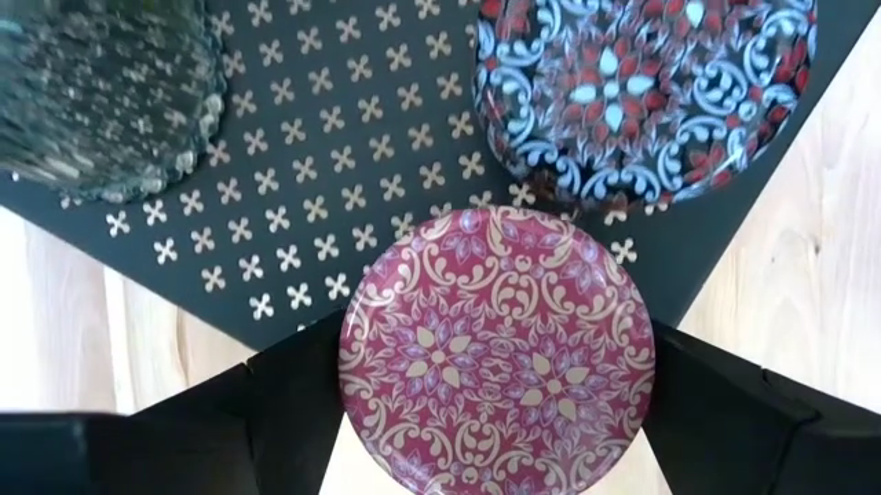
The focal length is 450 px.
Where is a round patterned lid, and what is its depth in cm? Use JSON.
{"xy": [497, 344], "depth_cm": 8.4}
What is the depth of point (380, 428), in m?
0.086
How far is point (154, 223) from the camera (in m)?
0.127
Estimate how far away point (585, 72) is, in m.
0.080
